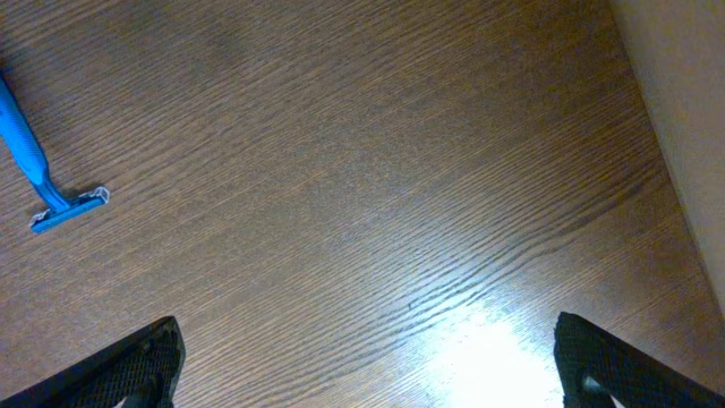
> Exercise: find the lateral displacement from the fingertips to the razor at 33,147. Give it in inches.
left by 7.0
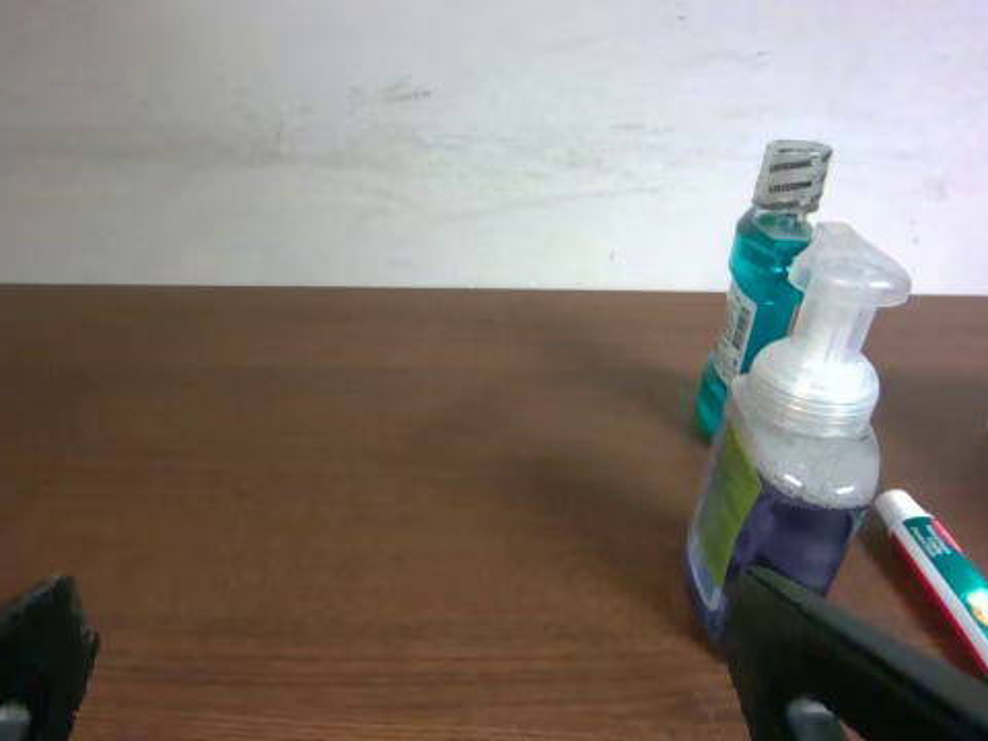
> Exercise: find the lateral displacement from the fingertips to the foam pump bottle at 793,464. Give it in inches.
right by 5.3
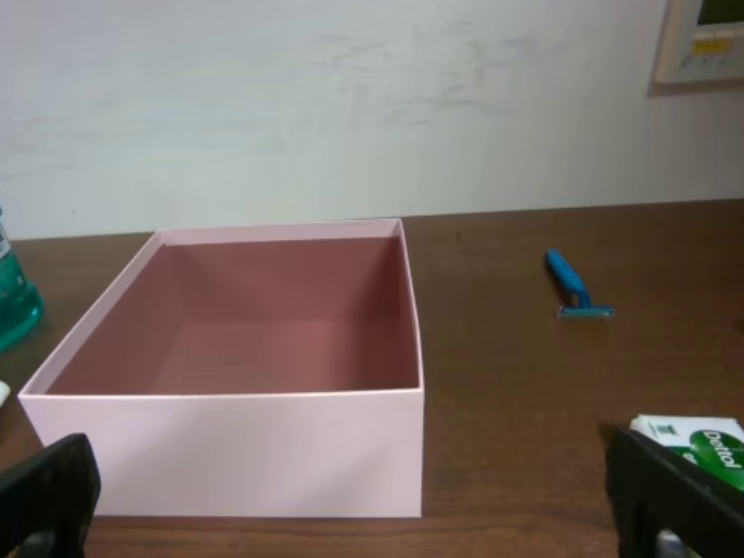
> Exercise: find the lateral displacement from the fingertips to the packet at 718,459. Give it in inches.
right by 7.6
